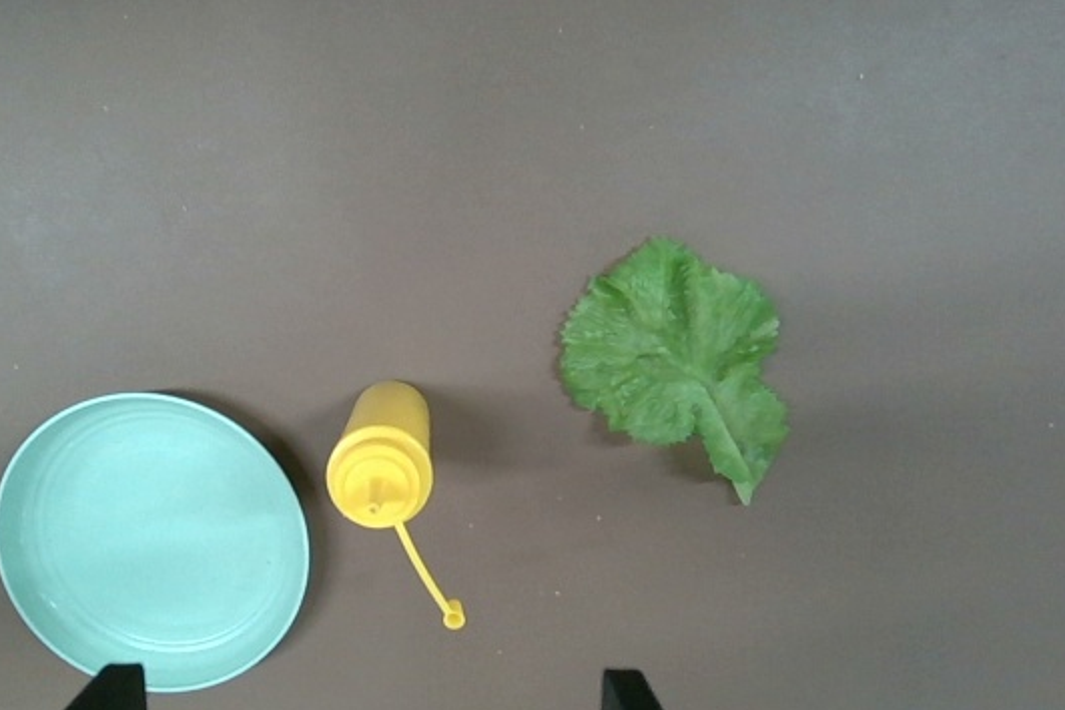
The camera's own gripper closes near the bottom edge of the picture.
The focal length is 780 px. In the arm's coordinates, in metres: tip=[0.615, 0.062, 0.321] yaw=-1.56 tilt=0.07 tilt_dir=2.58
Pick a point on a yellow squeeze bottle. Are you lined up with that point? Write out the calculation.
Yellow squeeze bottle: pixel (380, 462)
Going straight down, the gripper lands at: (420, 465)
Offset right in the image ~ -0.017 m
Offset up in the image ~ 0.004 m
Image right, in the arm's axes = (cos(yaw), sin(yaw)) = (cos(-1.56), sin(-1.56)) = (0.011, -1.000)
Image up, in the arm's axes = (-sin(yaw), cos(yaw)) = (1.000, 0.011)
Move = offset right * image right + offset up * image up = -0.017 * (0.011, -1.000) + 0.004 * (1.000, 0.011) = (0.004, 0.017) m
New position = tip + move = (0.615, 0.062) + (0.004, 0.017) = (0.619, 0.079) m
Length of the move = sqrt(0.004**2 + 0.017**2) = 0.017 m
Lined up (within 0.02 m)? 0.017 < 0.02, so yes
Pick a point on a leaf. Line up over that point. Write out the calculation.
Leaf: pixel (670, 335)
Going straight down, the gripper lands at: (420, 465)
Offset right in the image ~ 0.143 m
Offset up in the image ~ 0.045 m
Image right, in the arm's axes = (cos(yaw), sin(yaw)) = (cos(-1.56), sin(-1.56)) = (0.011, -1.000)
Image up, in the arm's axes = (-sin(yaw), cos(yaw)) = (1.000, 0.011)
Move = offset right * image right + offset up * image up = 0.143 * (0.011, -1.000) + 0.045 * (1.000, 0.011) = (0.047, -0.143) m
New position = tip + move = (0.615, 0.062) + (0.047, -0.143) = (0.662, -0.081) m
Length of the move = sqrt(0.047**2 + (-0.143)**2) = 0.151 m
Lined up before the move (within 0.02 m)? 0.151 >= 0.02, so no
